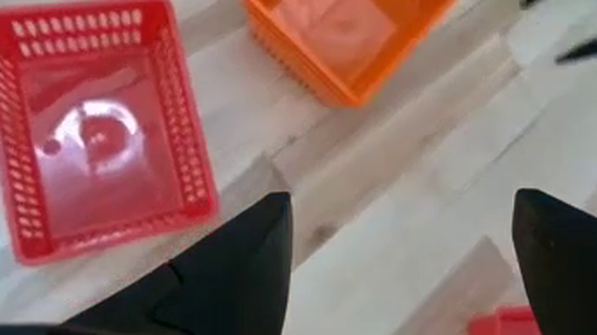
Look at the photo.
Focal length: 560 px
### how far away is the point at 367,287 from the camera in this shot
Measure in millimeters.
444

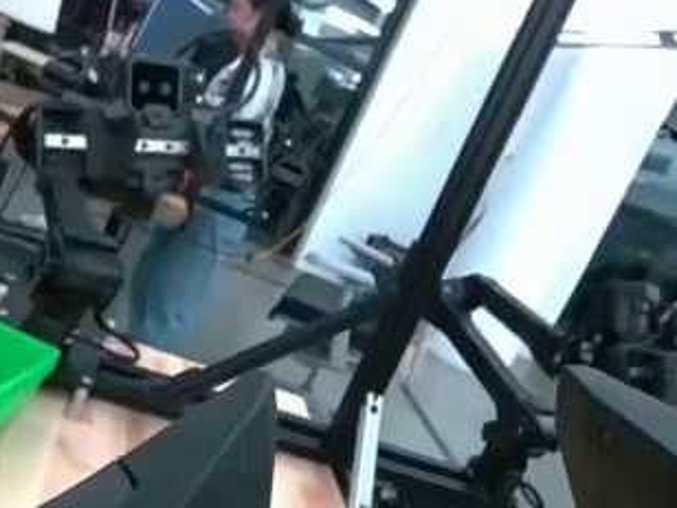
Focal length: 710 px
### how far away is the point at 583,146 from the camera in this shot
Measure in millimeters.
4602

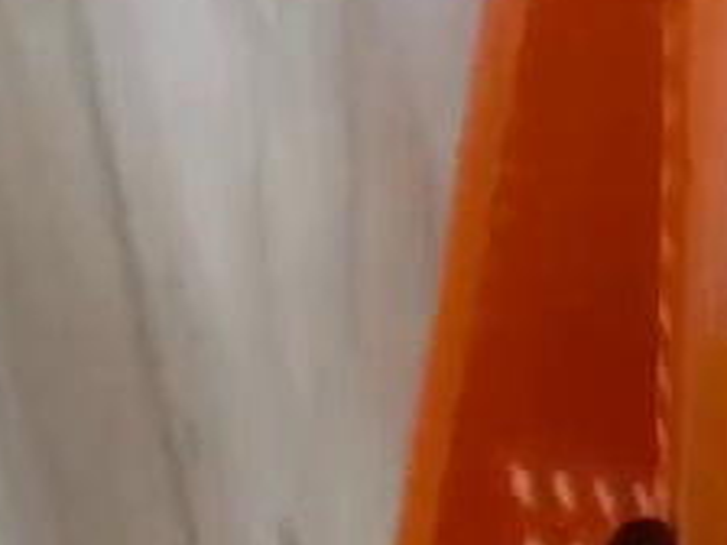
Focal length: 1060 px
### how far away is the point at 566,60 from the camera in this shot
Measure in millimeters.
190

